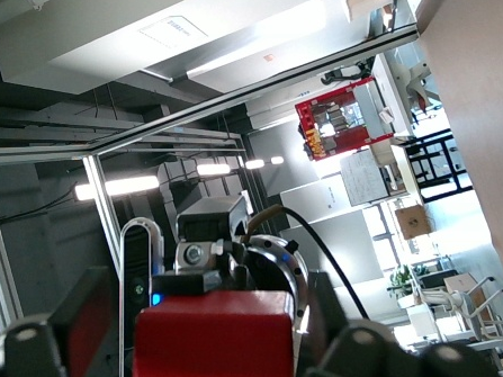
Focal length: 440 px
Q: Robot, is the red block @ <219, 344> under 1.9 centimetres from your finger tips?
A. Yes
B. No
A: B
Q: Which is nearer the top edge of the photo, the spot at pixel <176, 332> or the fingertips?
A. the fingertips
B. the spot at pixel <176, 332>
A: A
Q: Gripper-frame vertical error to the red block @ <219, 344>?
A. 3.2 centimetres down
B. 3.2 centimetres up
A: A
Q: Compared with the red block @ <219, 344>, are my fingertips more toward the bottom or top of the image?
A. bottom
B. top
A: B
